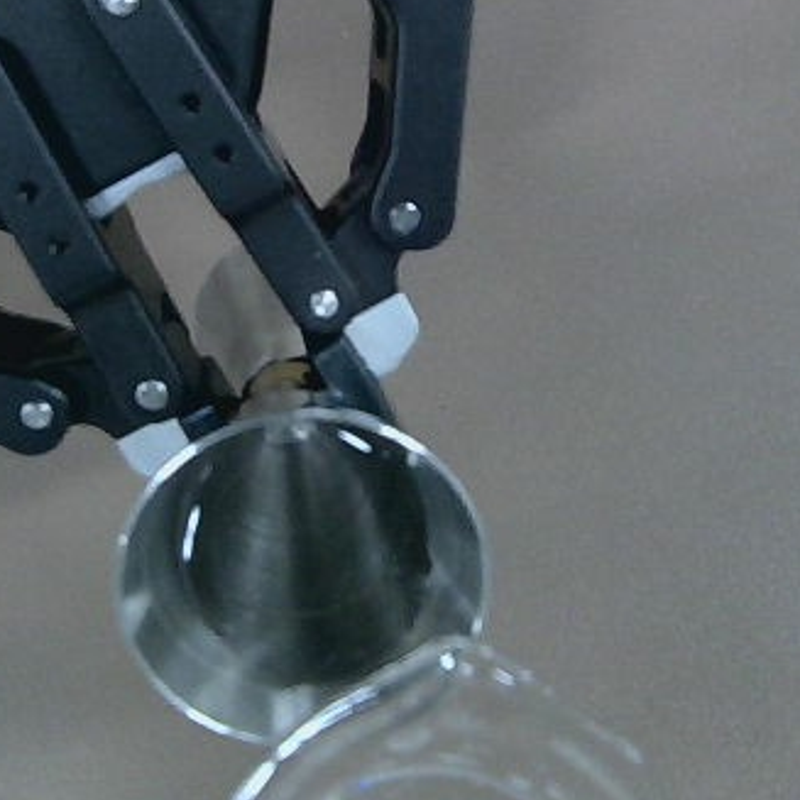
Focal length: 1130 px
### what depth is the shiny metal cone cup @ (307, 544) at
The camera is 15.6 cm from the shiny metal cone cup @ (307, 544).

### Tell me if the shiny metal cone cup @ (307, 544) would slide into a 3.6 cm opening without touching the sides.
No

